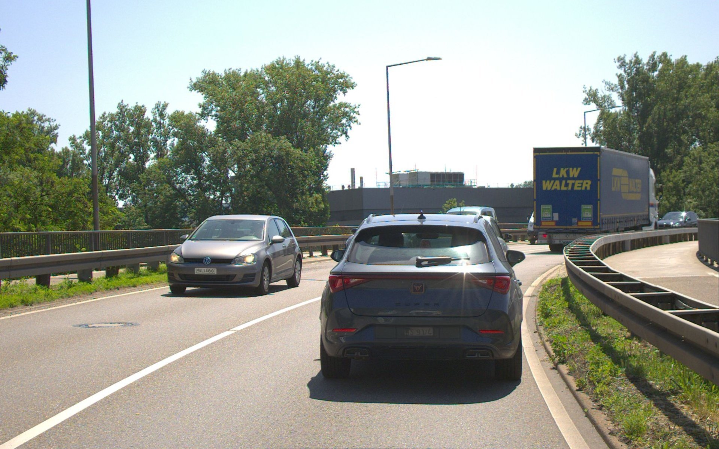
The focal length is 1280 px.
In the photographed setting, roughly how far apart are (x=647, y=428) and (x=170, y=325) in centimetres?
967

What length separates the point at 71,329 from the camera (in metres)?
15.9

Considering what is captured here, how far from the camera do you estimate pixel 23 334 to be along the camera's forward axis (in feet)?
50.6

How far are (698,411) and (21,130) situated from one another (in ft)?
82.5

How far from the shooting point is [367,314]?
992 centimetres

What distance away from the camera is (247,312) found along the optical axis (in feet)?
61.7

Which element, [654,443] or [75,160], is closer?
[654,443]

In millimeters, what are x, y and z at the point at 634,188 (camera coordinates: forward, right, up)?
(53122, 11466, 1307)

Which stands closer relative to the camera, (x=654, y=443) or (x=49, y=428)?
(x=654, y=443)

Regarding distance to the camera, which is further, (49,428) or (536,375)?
(536,375)

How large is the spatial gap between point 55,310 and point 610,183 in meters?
31.8

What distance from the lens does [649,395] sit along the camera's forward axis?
9097mm

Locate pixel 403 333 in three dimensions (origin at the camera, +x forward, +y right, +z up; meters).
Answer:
(9.96, 0.36, -0.88)

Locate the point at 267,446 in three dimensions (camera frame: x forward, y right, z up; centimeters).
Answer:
(813, -57, -143)

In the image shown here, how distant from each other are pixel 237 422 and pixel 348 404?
1139mm

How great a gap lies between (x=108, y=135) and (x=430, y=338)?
78.5ft

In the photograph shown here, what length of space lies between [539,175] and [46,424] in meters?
40.9

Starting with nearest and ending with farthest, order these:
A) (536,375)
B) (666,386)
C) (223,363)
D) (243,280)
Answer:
(666,386) < (536,375) < (223,363) < (243,280)

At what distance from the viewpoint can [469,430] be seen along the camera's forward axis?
28.8ft

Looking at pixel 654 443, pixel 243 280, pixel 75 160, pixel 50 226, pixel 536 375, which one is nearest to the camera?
pixel 654 443

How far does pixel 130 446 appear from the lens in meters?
8.11

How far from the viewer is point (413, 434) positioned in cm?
856

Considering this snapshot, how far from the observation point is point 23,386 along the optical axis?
10891mm
